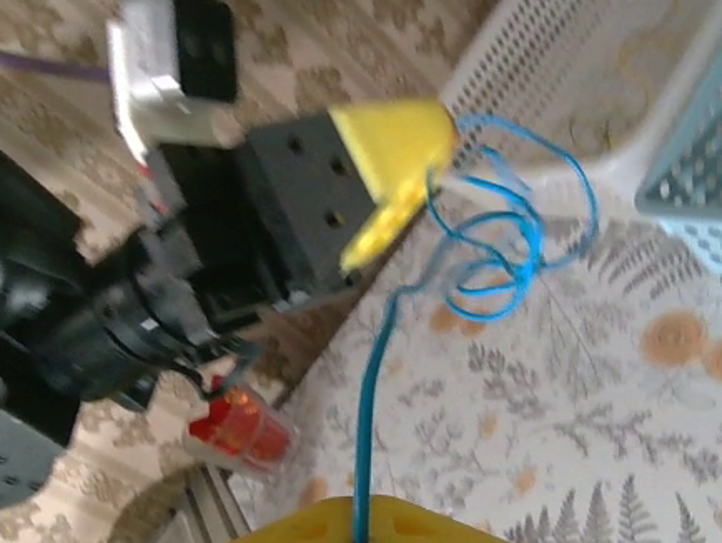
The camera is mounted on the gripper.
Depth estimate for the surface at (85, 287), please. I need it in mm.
261 millimeters
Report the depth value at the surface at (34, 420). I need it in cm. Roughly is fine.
27 centimeters
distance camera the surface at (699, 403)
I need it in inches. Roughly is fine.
15 inches
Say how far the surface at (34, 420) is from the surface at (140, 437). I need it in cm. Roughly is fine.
48 centimeters
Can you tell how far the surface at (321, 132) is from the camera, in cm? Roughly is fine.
21 centimeters
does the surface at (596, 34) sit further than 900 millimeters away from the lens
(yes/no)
No
